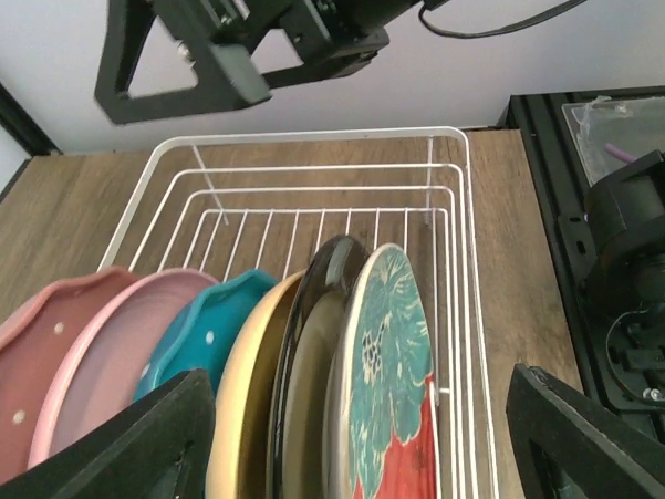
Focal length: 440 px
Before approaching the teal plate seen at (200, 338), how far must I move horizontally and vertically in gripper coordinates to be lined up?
To line the gripper up with the teal plate seen at (200, 338) in its own frame, it should move 90 millimetres left and 82 millimetres down.

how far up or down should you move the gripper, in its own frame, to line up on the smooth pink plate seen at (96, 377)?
The gripper's vertical error to the smooth pink plate seen at (96, 377), expressed in its own frame, is 100 millimetres down.

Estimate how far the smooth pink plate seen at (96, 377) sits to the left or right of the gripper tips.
Just about 146 millimetres left.

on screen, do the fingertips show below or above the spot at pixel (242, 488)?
In the picture, the fingertips are above the spot at pixel (242, 488).

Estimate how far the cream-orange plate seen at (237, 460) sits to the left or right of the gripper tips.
Just about 49 millimetres left.

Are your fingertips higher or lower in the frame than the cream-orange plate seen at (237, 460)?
In the frame, the fingertips appear higher than the cream-orange plate seen at (237, 460).

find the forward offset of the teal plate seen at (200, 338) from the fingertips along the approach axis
125 millimetres ahead.

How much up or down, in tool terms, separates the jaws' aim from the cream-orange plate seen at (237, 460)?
The cream-orange plate seen at (237, 460) is 81 millimetres down.

